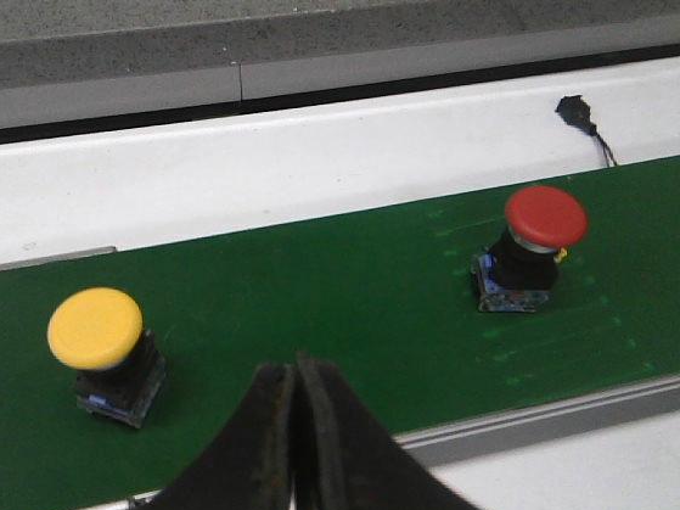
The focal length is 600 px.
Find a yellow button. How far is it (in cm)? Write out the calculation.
Location: (94, 328)
Edge pixels: (48, 328), (141, 328)
Size in the image = 141 - 48 = 93 px
Real size ≈ 4.0 cm
Depth = focal length × real size / size in the image = 600 × 4.0 / 93 = 25.8 cm
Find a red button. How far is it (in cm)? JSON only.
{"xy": [543, 213], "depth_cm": 28.9}
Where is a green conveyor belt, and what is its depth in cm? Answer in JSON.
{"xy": [367, 291], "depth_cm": 34.7}
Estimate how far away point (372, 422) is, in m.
0.091
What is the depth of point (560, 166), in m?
0.500
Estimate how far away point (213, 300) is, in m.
0.344
